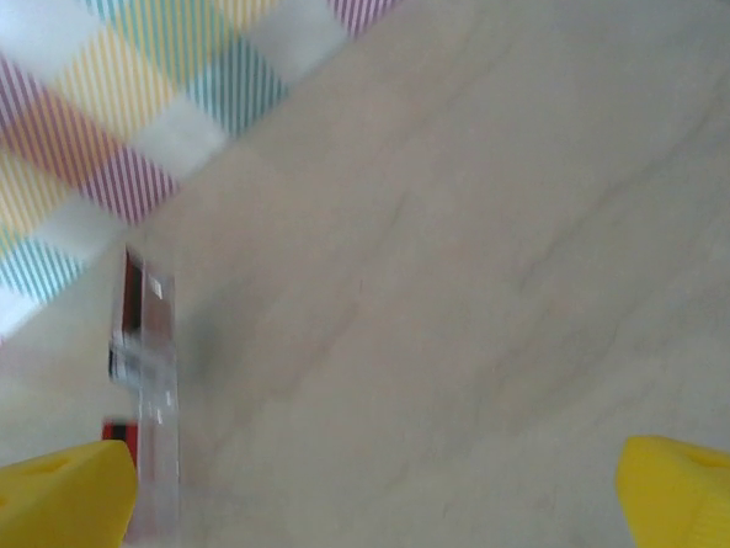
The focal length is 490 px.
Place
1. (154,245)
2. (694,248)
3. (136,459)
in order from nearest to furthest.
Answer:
(694,248) < (136,459) < (154,245)

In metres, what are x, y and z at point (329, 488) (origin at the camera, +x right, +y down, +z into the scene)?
(-0.022, 0.135, 0.301)

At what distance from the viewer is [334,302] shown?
36.9 centimetres

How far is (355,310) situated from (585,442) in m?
0.17

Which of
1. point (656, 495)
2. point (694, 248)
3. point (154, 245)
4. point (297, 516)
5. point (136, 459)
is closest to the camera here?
point (656, 495)

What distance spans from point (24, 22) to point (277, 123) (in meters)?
0.24

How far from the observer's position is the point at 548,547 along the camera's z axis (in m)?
0.23

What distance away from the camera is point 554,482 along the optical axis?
23.8 centimetres

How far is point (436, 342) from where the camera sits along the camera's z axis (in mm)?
308

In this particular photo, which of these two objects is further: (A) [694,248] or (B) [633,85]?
(B) [633,85]

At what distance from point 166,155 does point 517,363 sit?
463 mm

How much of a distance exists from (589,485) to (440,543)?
0.08 meters

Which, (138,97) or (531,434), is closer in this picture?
(531,434)

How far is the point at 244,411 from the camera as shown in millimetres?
368

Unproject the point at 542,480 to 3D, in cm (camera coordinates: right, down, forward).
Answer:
(8.9, 10.4, 24.0)

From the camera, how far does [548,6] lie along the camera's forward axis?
1.278 ft

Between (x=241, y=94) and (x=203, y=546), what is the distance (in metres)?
0.44

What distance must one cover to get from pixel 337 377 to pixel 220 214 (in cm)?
25.6

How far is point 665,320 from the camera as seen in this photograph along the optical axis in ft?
0.80

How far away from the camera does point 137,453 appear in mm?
356

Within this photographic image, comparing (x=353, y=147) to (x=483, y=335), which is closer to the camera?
(x=483, y=335)

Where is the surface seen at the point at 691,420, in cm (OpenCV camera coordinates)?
(15.0, 6.7, 21.9)

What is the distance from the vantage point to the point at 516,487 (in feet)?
0.81
